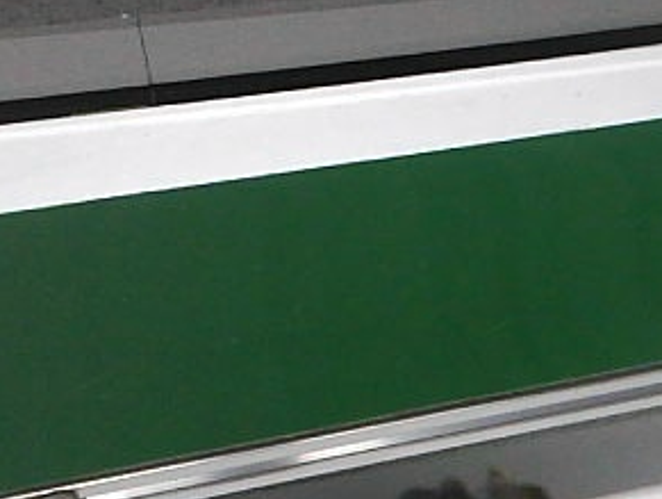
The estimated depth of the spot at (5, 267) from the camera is 18in.
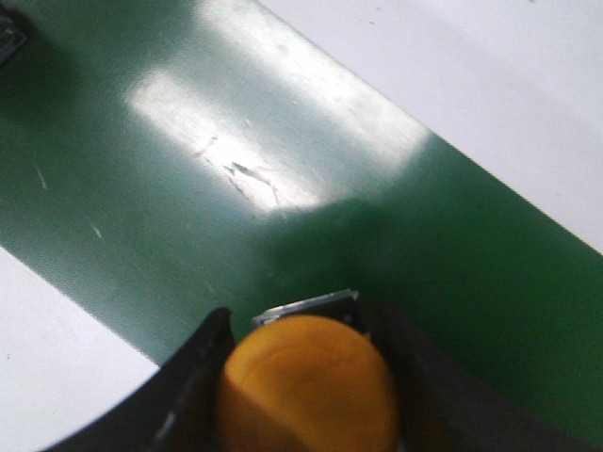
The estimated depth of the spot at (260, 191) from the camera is 8in.
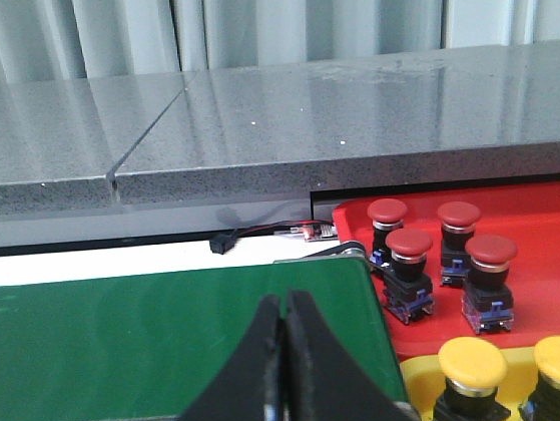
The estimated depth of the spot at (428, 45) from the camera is 45in.
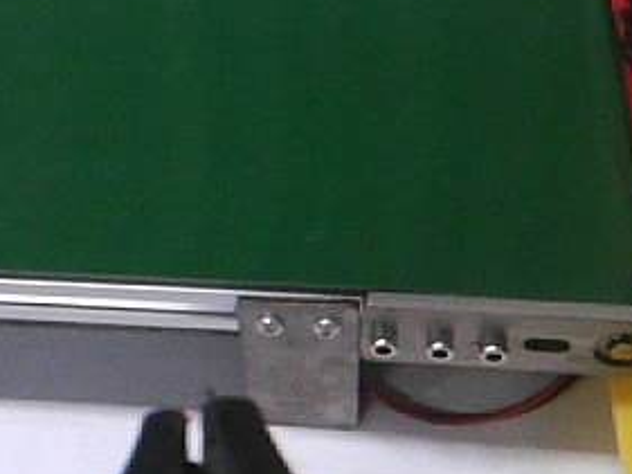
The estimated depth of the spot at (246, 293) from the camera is 12in.
